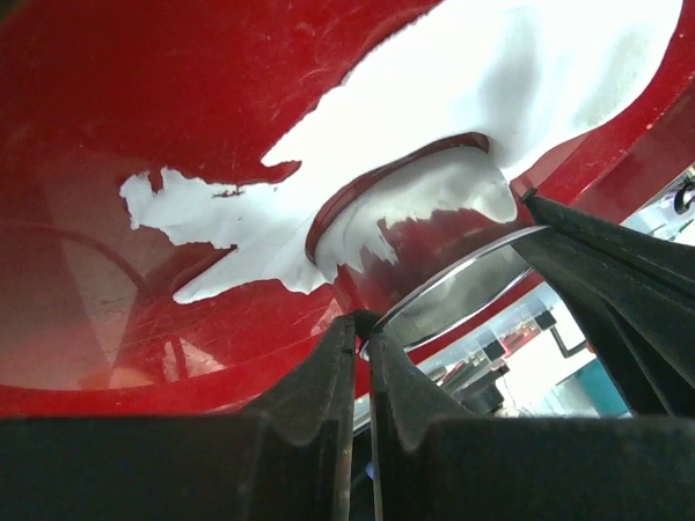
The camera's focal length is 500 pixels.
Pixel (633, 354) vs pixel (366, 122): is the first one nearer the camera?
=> no
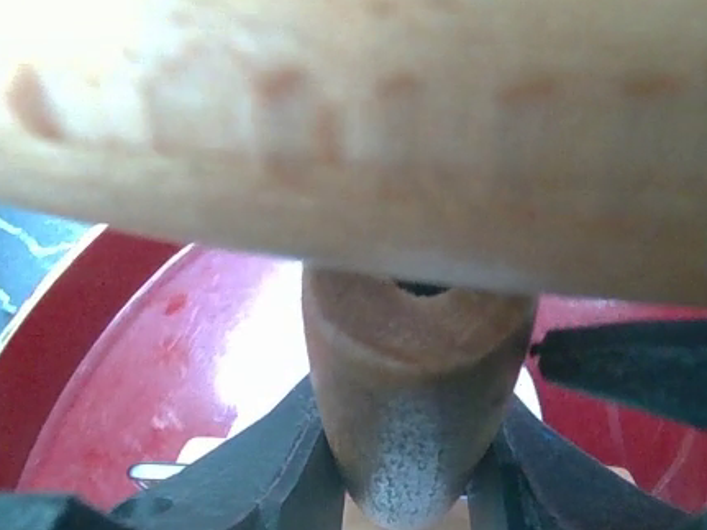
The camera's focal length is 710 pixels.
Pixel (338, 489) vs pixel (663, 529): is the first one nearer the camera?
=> no
